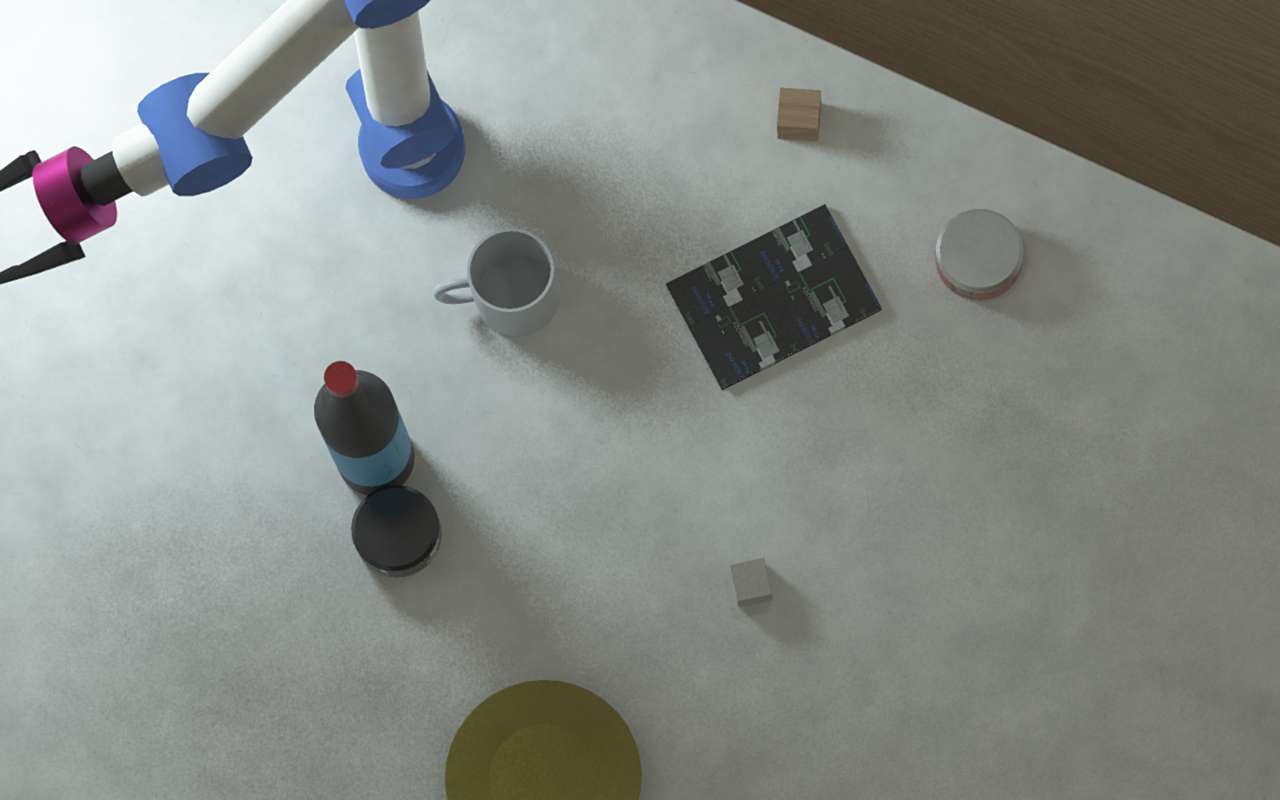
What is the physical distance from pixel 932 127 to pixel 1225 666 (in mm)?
606

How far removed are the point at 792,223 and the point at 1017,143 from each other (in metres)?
0.24

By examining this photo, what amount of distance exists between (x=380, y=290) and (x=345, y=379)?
34.7cm

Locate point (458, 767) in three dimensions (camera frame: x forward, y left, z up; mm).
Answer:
(4338, 172, -349)

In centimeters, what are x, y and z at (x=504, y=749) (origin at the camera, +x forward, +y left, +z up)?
(435.0, 12.9, -33.3)

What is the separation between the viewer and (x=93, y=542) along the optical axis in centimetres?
442.8

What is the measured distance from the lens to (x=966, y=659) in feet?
14.28

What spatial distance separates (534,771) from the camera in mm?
4343

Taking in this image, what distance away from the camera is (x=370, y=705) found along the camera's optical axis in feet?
14.34

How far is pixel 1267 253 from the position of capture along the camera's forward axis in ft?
14.57

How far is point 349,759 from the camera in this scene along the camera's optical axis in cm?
435.9

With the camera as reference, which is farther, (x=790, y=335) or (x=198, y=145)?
(x=790, y=335)

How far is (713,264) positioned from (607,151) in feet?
0.52

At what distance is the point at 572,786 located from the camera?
433.7 cm

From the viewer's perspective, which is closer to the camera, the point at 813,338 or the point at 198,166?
the point at 198,166

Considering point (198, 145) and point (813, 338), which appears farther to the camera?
point (813, 338)

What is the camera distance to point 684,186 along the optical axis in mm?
4490

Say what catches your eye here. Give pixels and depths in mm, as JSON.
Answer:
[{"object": "block", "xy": [799, 114], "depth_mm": 4461}]
